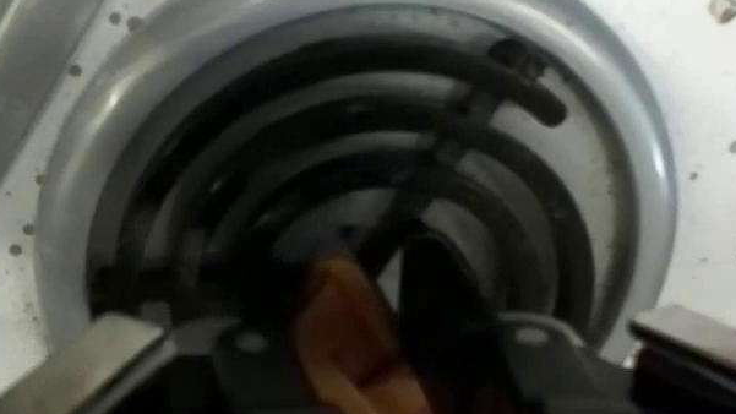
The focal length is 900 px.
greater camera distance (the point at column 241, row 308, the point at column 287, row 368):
the point at column 241, row 308
